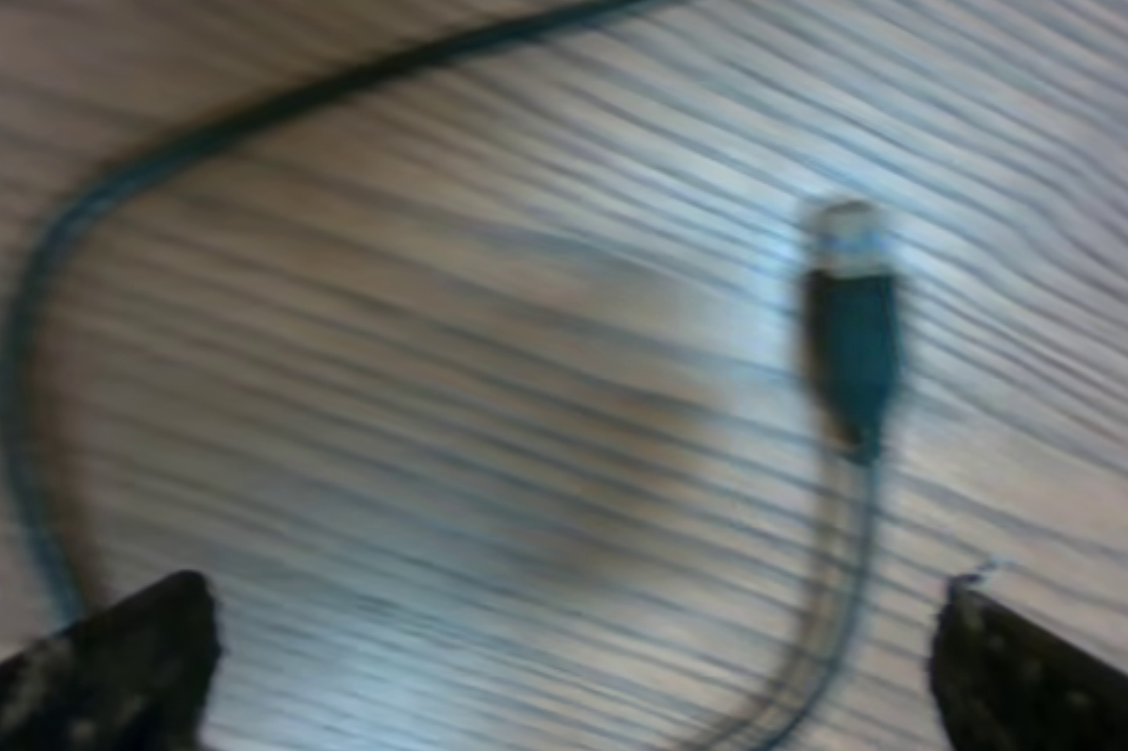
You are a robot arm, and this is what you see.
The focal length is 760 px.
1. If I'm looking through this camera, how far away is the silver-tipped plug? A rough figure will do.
15 cm.
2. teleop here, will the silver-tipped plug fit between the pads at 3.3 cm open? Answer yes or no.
Yes.
